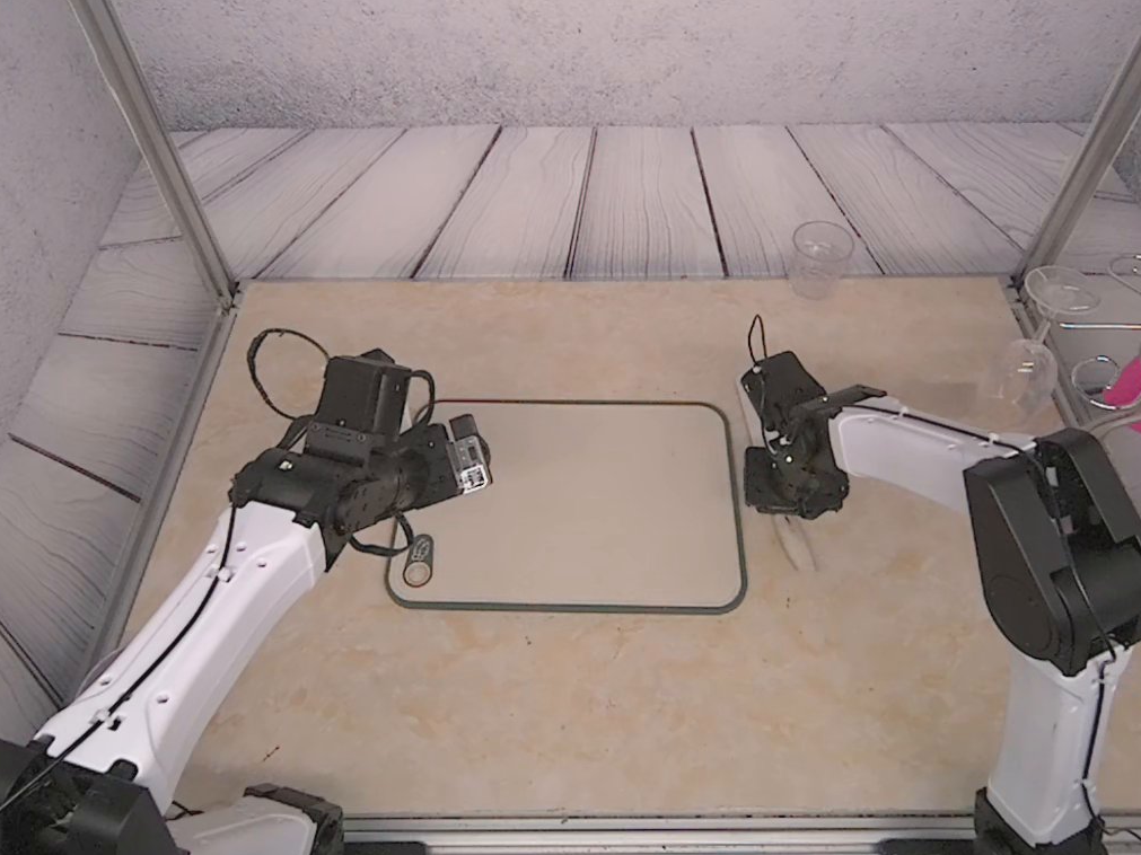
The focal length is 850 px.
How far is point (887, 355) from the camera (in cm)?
115.9
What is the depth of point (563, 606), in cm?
91.4
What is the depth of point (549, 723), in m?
0.843
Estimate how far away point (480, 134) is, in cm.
109.0
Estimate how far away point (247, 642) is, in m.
0.499
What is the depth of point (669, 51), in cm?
100.8
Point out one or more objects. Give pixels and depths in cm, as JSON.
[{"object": "clear plastic measuring cup", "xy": [822, 247], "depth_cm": 122.1}]
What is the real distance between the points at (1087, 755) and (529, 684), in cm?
49.4
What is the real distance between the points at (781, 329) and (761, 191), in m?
0.193
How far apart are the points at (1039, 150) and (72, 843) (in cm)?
119.5
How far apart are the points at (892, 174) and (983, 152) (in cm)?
11.4
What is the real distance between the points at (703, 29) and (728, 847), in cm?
85.1
